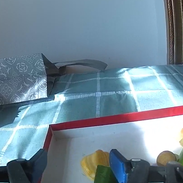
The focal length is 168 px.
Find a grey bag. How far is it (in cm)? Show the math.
Position in the image: (5, 81)
Opposite edges: (31, 54), (35, 99)
Apparent size = sqrt((35 - 31)^2 + (99 - 54)^2) = 45 px
Real size ≈ 11.3 cm
Distance from the camera = focal length * real size / apparent size = 168 * 11.3 / 45 = 42.2 cm
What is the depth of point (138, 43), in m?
0.61
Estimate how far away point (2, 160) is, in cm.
27.5
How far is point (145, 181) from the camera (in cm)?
7.4
